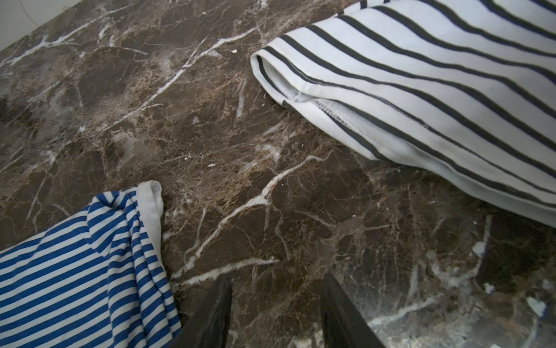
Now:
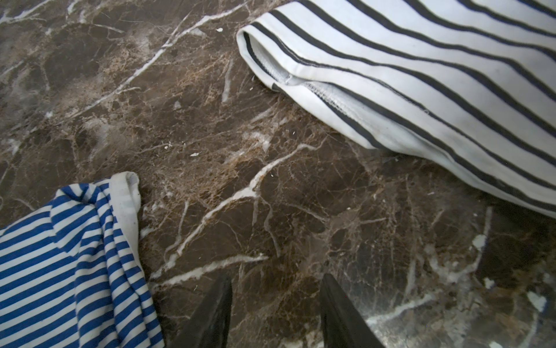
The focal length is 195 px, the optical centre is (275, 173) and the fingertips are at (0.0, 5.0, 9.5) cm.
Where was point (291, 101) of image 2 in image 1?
[299, 116]
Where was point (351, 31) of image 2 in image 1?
[356, 52]
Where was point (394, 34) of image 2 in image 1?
[395, 55]
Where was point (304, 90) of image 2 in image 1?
[311, 106]
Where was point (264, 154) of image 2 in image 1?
[275, 164]
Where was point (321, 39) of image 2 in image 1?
[327, 59]
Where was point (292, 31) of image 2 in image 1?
[300, 53]
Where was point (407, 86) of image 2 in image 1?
[407, 103]
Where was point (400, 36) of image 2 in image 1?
[401, 57]
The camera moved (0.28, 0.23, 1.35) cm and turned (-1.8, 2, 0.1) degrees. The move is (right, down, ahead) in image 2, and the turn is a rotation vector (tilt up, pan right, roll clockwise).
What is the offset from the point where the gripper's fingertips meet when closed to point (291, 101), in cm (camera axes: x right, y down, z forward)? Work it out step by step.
Match in image 1: (299, 116)
Lens distortion: small
Without the rotation = (299, 116) rotated by (1.8, -2, -0.1) degrees = (292, 109)
Parallax in y = 109 - 101 = 8 px, too small to triangulate
Depth ≈ 16.6 cm
Right of the camera ≈ 1.3 cm
Down from the camera ≈ -5.7 cm
Offset = (right, down, depth) - fingertips = (1.3, -5.7, 16.6) - (0.0, 5.0, 9.5) = (1.3, -10.7, 7.1) cm
If I closed now, would that point be between the fingertips? no
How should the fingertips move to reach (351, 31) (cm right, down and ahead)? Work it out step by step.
Match in image 1: (356, 52)
Lens distortion: small
Without the rotation = (356, 52) rotated by (1.8, -2, -0.1) degrees = (349, 45)
Parallax in y = 45 - 31 = 14 px
Pixels from centre = 45 - 173 = -128 px
Depth = (focal length * move down - pixels from centre * move ahead) / parallax = (195 * 0.23 - (-128) * 1.35) / 14 = (44.85 - (-172.8)) / 14 = 217.65 / 14 = 15.5 cm
Right of the camera ≈ 6.1 cm
Down from the camera ≈ -10.6 cm
Offset = (right, down, depth) - fingertips = (6.1, -10.6, 15.5) - (0.0, 5.0, 9.5) = (6.1, -15.6, 6.0) cm
If I closed now, would that point be between the fingertips? no
